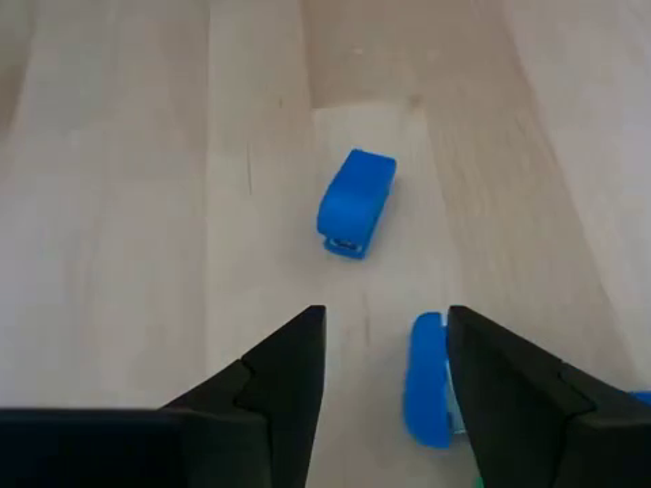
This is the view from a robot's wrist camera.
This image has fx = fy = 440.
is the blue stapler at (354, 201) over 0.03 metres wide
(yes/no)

no

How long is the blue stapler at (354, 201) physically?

39 millimetres

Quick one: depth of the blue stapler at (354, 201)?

147 millimetres

